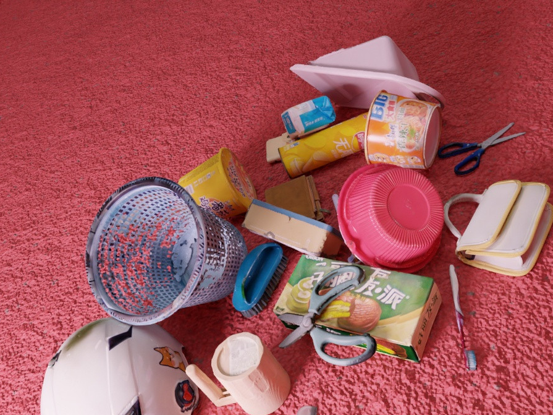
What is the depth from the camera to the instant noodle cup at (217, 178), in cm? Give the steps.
Opposite edges: (205, 161), (242, 213)
Real span across the view ≈ 12.8 cm
Span in the image = √((242 - 205)² + (213 - 161)²) = 64 px
Focal length ≈ 570 px
Distance = focal length · real span / span in the image = 570 · 12.8 / 64 = 114.0 cm
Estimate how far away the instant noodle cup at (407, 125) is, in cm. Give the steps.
Opposite edges: (402, 96), (402, 167)
Real span across the view ≈ 13.4 cm
Span in the image = 167 - 96 = 71 px
Distance = focal length · real span / span in the image = 570 · 13.4 / 71 = 107.6 cm
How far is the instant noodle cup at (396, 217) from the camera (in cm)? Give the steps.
Opposite edges: (389, 164), (390, 269)
Real span across the view ≈ 16.7 cm
Span in the image = √((390 - 389)² + (269 - 164)²) = 105 px
Distance = focal length · real span / span in the image = 570 · 16.7 / 105 = 90.7 cm
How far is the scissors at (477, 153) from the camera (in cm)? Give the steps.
Opposite edges: (444, 158), (521, 132)
Real span across the view ≈ 15.5 cm
Span in the image = √((521 - 444)² + (158 - 132)²) = 81 px
Distance = focal length · real span / span in the image = 570 · 15.5 / 81 = 109.1 cm
